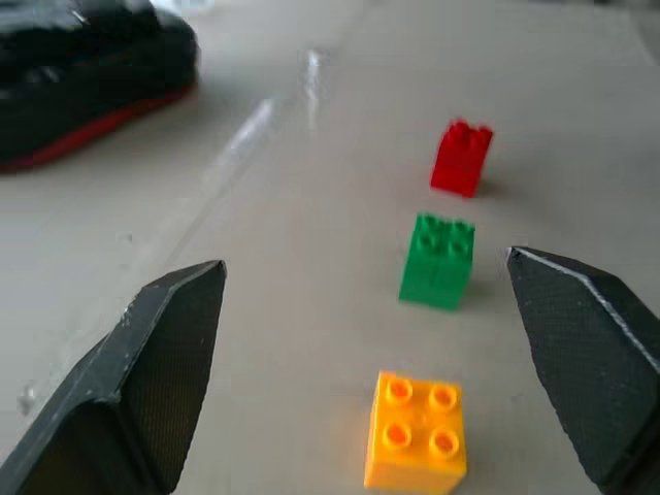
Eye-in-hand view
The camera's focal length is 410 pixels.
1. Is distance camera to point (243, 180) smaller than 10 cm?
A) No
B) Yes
A
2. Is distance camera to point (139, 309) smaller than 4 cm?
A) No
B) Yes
A
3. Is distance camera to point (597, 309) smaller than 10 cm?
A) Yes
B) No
A
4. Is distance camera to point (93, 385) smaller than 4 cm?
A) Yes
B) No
B
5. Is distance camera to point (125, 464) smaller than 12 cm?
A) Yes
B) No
A
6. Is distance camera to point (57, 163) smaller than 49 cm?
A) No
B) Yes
B
